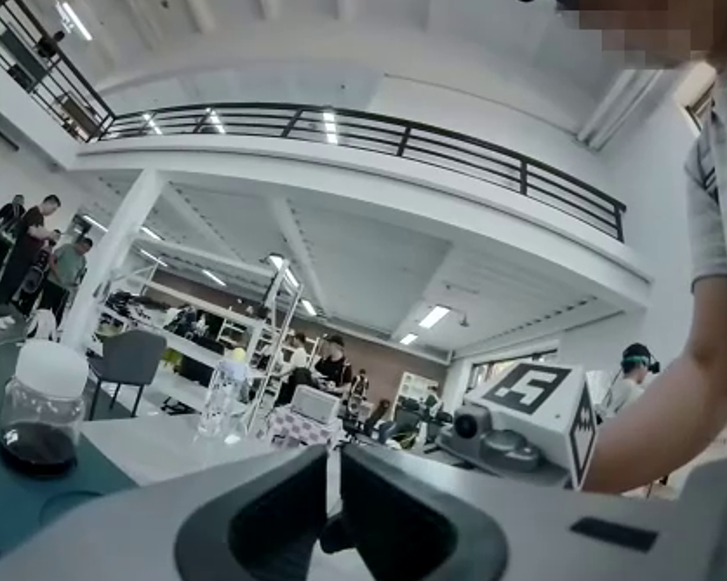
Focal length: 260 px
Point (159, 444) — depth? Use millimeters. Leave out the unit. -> 408
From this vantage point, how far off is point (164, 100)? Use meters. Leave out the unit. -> 5.179
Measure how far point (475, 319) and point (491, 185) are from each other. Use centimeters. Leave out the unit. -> 268.2
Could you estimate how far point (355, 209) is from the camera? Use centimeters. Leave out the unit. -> 233.5
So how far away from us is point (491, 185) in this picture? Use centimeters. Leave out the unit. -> 213.3
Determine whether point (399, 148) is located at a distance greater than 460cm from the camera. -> Nope.
